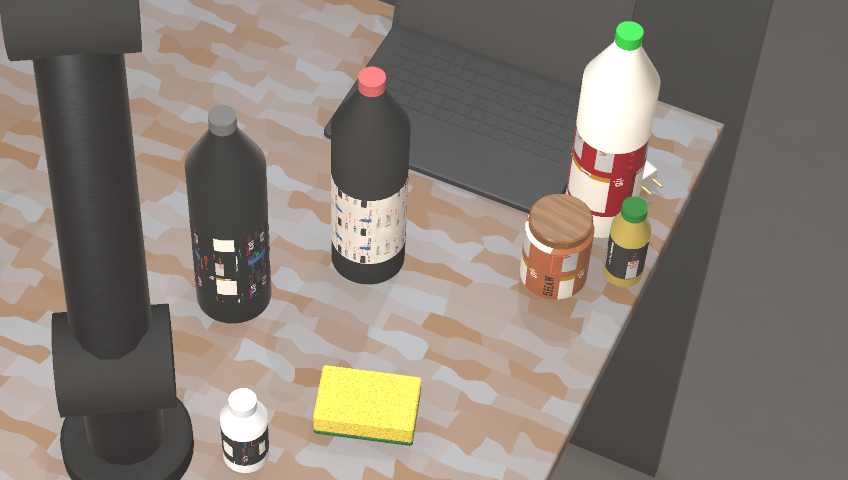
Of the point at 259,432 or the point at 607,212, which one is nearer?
the point at 259,432

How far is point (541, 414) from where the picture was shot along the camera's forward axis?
7.210 feet

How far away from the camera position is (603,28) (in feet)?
7.95

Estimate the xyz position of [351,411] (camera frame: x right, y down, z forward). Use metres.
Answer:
(-0.080, 0.190, 2.151)

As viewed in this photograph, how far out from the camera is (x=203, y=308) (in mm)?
2264

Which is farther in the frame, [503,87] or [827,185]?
[827,185]

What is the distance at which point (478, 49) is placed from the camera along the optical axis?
251.6cm

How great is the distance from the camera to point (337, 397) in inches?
85.12

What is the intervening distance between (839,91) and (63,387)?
225.1cm

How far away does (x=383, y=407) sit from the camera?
84.88 inches

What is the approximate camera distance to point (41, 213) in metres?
2.35

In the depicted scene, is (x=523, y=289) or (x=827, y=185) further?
(x=827, y=185)

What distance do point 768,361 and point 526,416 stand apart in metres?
1.31

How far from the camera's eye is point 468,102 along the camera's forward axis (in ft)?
8.11

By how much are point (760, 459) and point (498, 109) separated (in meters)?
1.09

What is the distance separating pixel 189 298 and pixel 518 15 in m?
0.56

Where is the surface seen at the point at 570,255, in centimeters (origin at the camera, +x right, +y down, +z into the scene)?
(16.8, 1.8, 222.8)
